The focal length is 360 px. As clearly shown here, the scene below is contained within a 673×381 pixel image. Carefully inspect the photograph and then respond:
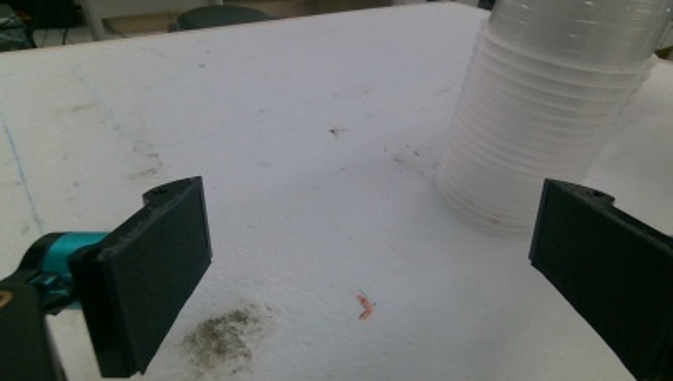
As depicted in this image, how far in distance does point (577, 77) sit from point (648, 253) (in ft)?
0.310

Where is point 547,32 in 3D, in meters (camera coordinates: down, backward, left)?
(-0.059, -0.134, -0.079)

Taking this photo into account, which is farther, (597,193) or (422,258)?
(422,258)

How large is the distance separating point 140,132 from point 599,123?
0.243m

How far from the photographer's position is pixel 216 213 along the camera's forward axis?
0.568 ft

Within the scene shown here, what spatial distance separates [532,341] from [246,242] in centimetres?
12.2

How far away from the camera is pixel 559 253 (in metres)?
0.091

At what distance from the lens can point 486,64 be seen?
158 millimetres

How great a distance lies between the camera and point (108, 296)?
6.0 cm

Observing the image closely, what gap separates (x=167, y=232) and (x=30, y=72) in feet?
0.979

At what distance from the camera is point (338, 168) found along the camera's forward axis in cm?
21.5

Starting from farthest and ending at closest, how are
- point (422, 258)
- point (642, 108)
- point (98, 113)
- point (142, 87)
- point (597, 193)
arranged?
1. point (642, 108)
2. point (142, 87)
3. point (98, 113)
4. point (422, 258)
5. point (597, 193)

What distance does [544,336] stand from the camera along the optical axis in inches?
5.44

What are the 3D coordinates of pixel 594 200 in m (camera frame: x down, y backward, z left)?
(0.002, -0.084, -0.061)

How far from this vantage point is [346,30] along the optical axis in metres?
0.499

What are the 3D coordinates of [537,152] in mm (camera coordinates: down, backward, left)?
(-17, -156, -87)

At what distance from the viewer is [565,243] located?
0.089m

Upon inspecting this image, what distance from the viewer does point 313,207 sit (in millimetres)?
185

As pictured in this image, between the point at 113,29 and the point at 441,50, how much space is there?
128.9 cm

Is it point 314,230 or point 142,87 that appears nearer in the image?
point 314,230

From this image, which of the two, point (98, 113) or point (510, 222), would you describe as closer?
point (510, 222)

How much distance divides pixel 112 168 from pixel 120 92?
10.4 centimetres

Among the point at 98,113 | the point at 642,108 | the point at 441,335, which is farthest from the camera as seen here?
the point at 642,108
